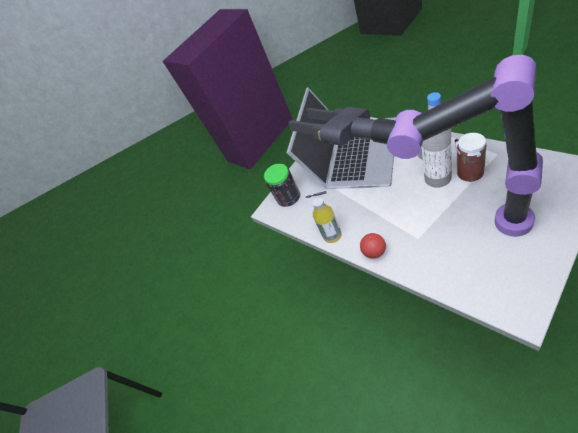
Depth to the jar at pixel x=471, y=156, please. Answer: 1.01m
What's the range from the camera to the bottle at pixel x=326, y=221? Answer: 1.04m
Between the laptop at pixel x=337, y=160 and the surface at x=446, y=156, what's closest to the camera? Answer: the surface at x=446, y=156
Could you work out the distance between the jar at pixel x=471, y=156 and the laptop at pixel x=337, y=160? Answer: 0.44m
